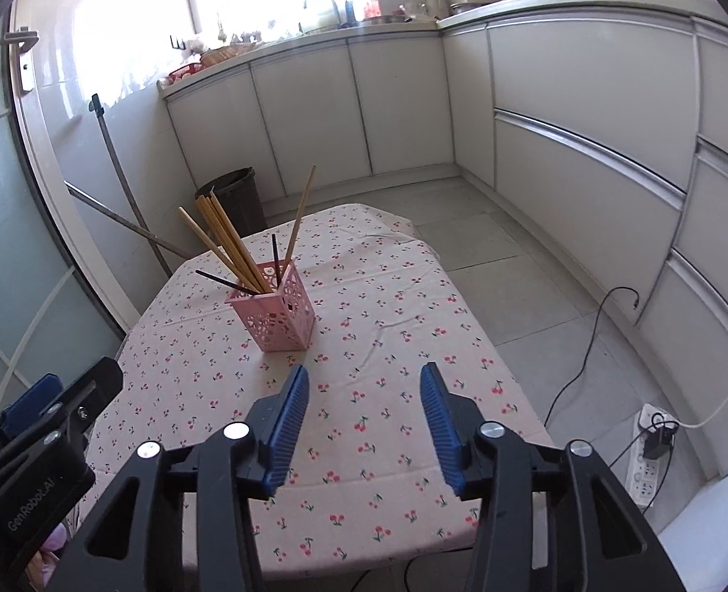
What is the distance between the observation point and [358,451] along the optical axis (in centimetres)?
27.6

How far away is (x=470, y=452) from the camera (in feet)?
0.233

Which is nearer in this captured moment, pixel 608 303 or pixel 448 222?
pixel 608 303

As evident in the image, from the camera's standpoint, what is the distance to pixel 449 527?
0.202 meters

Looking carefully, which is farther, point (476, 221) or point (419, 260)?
point (476, 221)

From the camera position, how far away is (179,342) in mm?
443

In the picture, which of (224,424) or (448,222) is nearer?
(224,424)

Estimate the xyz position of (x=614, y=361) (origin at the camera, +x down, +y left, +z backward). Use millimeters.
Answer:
(149, -577, -520)

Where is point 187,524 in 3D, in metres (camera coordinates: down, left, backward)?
(0.246, 0.191, -0.220)

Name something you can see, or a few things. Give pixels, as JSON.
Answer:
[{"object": "power strip", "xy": [652, 459]}]

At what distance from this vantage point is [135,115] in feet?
2.335

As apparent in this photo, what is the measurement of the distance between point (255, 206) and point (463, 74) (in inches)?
37.76

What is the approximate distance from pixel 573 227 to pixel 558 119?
0.280m

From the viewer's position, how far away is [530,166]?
0.756m

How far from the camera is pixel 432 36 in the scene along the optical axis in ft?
2.980

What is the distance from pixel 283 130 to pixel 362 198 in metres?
0.467

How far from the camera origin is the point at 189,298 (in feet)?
1.737

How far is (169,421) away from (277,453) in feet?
1.215
